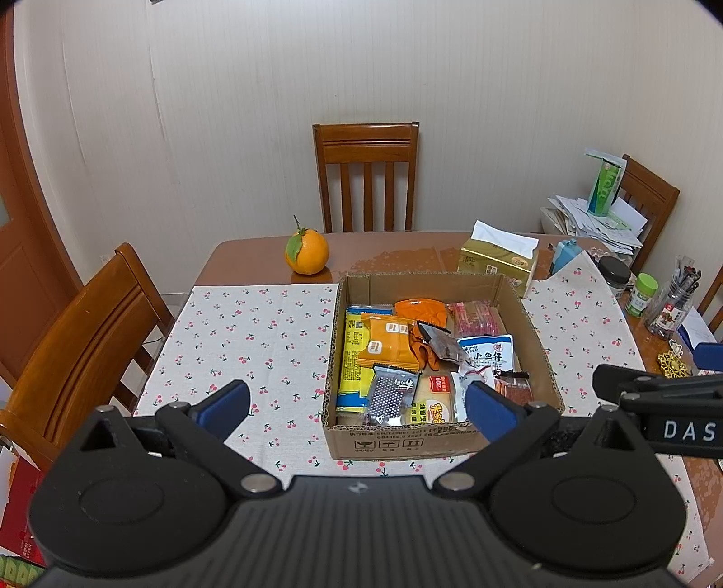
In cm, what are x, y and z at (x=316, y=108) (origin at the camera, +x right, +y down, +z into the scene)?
(-15.2, -72.3, 109.3)

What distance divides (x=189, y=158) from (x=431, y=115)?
3.263ft

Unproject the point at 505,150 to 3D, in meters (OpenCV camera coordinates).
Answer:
(0.604, -0.624, 1.176)

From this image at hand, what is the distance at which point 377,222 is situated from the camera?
1.336 metres

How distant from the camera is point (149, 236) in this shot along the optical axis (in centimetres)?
143.1

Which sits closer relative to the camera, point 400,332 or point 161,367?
point 400,332

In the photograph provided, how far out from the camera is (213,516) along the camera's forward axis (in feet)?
0.153

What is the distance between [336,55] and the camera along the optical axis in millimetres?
961

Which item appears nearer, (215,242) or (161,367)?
(161,367)

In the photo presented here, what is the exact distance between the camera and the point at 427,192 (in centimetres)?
131.7

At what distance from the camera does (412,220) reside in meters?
1.403

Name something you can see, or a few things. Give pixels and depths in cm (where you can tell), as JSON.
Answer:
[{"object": "pale panelled wall", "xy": [452, 90], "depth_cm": 103.5}, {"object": "wooden chair", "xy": [366, 174], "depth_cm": 120.8}, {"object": "brown door", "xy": [18, 253]}]

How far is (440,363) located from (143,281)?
0.513 meters

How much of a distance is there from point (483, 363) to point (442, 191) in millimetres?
1074

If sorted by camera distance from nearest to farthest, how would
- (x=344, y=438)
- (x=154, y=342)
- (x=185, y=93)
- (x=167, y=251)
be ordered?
(x=344, y=438), (x=154, y=342), (x=185, y=93), (x=167, y=251)

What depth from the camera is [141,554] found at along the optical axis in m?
0.034

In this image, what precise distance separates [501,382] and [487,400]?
0.296m

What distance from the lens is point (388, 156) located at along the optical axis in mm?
1151
